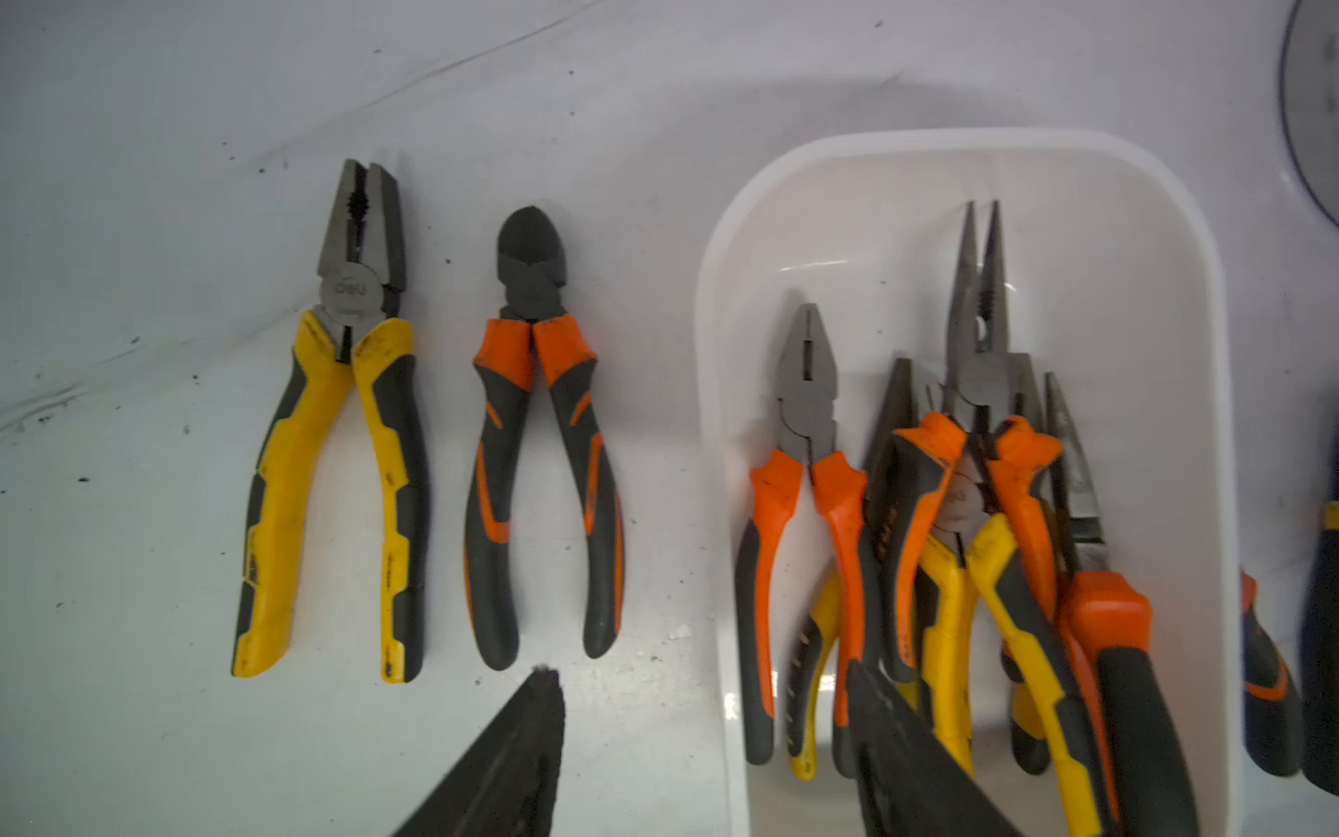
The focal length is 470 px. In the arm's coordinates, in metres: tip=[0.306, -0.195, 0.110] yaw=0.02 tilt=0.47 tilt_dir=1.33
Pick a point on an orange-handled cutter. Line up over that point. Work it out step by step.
Orange-handled cutter: pixel (501, 434)
Spot straight below the gripper: (663, 549)
Gap right in the image ≈ -0.058 m
Gap up in the image ≈ 0.044 m
Image right, in the arm's axes = (cos(yaw), sin(yaw)) = (cos(0.02), sin(0.02)) = (1.000, 0.020)
Image up, in the arm's axes = (-sin(yaw), cos(yaw)) = (-0.020, 1.000)
Move = gap right × image right + gap up × image up = -0.058 × (1.000, 0.020) + 0.044 × (-0.020, 1.000) = (-0.059, 0.043) m
Goal = tip + move = (0.306, -0.195) + (-0.059, 0.043) = (0.247, -0.152) m
Length of the move = √((-0.059)² + 0.043²) = 0.073 m
Lined up before moving (within 0.02 m)? 0.073 ≥ 0.02, so no
